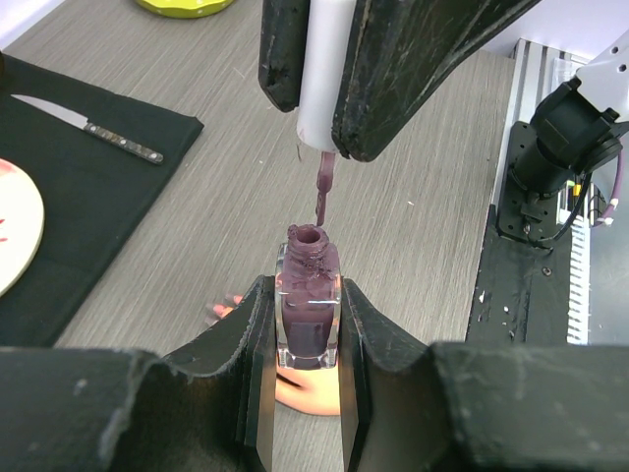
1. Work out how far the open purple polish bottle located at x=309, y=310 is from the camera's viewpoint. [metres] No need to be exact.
0.11 metres
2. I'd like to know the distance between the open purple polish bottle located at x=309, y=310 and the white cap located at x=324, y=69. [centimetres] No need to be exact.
7 centimetres
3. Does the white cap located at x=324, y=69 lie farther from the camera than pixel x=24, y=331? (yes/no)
no
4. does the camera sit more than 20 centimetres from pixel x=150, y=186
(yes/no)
yes
